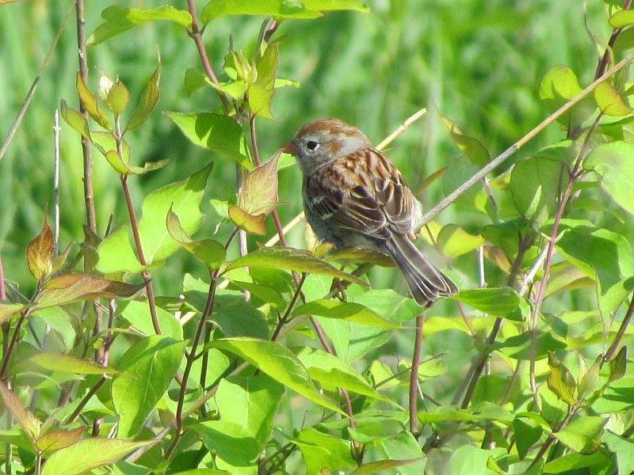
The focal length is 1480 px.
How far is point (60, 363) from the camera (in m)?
0.690
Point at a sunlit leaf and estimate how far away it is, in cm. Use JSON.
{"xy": [292, 263], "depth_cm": 67.4}
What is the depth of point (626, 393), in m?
0.767
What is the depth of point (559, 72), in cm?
85.2
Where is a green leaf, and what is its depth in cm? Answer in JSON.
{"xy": [275, 365], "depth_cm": 67.5}
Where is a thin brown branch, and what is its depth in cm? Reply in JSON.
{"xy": [141, 254], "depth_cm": 74.8}
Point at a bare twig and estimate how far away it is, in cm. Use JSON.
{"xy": [416, 375], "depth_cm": 77.9}
